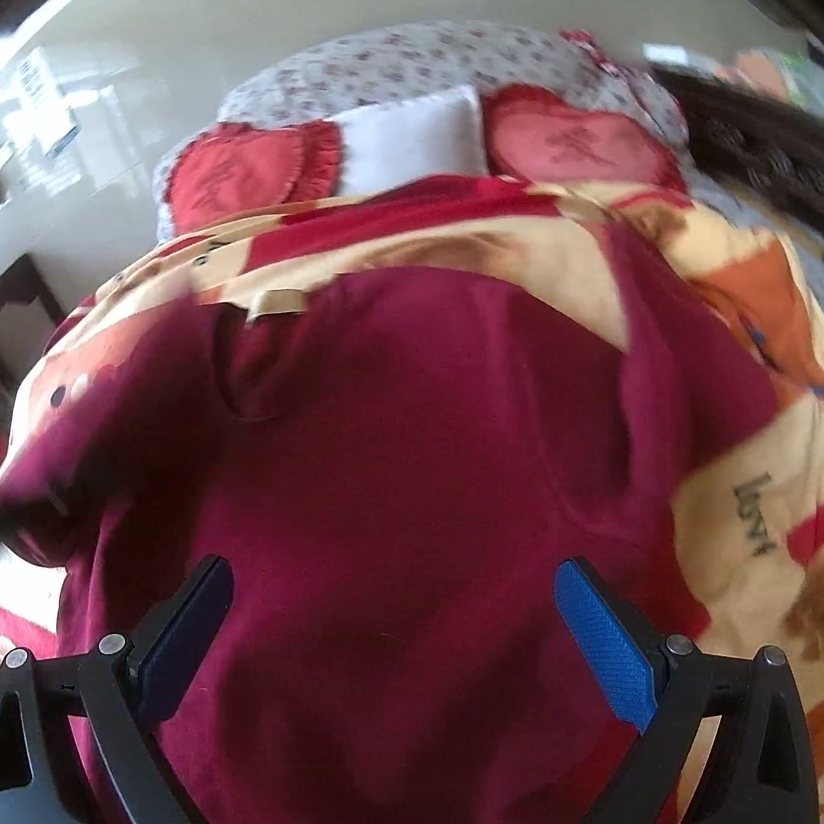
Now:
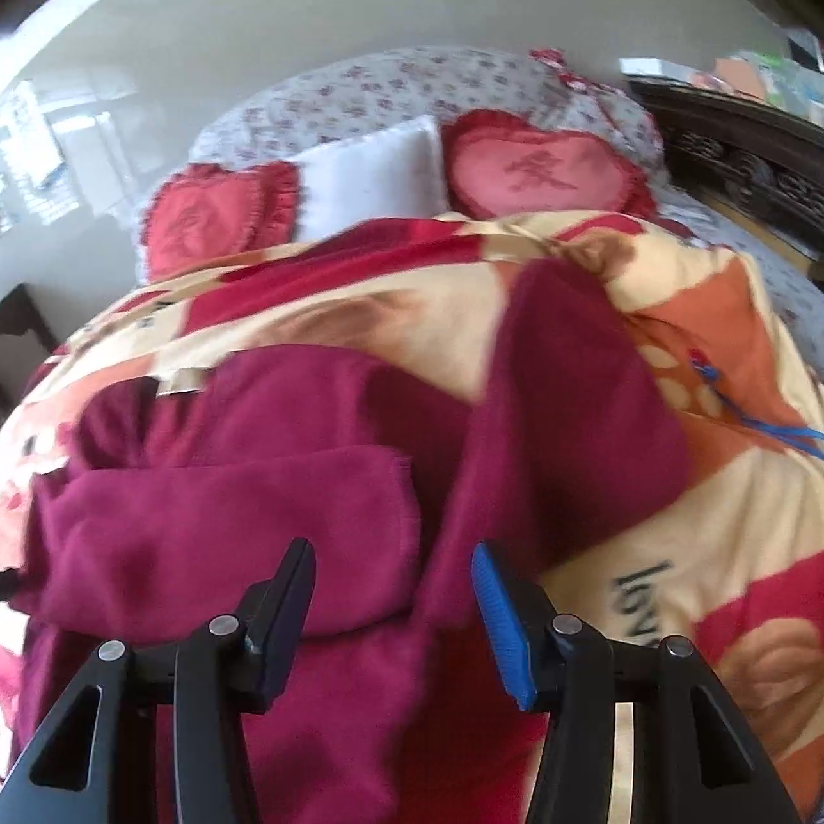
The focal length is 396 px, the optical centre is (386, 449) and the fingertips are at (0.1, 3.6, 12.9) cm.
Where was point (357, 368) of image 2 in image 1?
[495, 290]
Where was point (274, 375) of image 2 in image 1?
[395, 296]
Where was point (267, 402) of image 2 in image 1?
[395, 319]
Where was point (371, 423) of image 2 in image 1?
[518, 339]
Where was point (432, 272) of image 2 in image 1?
[521, 221]
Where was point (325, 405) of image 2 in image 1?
[466, 323]
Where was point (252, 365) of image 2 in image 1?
[368, 286]
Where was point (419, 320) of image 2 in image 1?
[527, 259]
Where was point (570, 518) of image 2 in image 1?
[703, 430]
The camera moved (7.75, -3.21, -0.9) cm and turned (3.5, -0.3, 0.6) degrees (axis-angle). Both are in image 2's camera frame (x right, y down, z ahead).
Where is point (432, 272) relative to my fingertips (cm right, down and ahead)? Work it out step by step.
Same point in image 1: (521, 221)
Lens distortion: too large to triangulate
Depth ≈ 29.6 cm
Right of the camera ≈ 3.7 cm
Down from the camera ≈ -14.3 cm
From the fingertips = (right, down, depth) - fingertips = (3.7, -14.3, 29.6) - (0.1, 3.6, 12.9) = (3.6, -17.9, 16.7) cm
If I closed now, would that point be between the fingertips? no
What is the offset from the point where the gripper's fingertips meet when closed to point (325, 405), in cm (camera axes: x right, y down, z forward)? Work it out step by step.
Same point in image 1: (466, 323)
Lens distortion: small
Without the rotation = (466, 323) rotated by (-3.5, 0.3, -0.6) degrees = (466, 348)
Disparity in x = 466 - 325 = 141 px
Pixels from centre = 466 - 386 = 80 px
Depth = (focal length × move right - pixels from centre × move ahead) / disparity = (396 × 7.75 - 80 × (-0.9)) / 141 = (3069 - (-72)) / 141 = 3141 / 141 = 22.3 cm
Right of the camera = (x - centre x) × depth / focal length = (325 - 386) × 22.3 / 396 = -3.4 cm
Down from the camera = (y - centre y) × depth / focal length = (405 - 449) × 22.3 / 396 = -2.5 cm
From the fingertips = (right, down, depth) - fingertips = (-3.4, -2.5, 22.3) - (0.1, 3.6, 12.9) = (-3.5, -6.1, 9.4) cm
If I closed now, would that point be between the fingertips? no
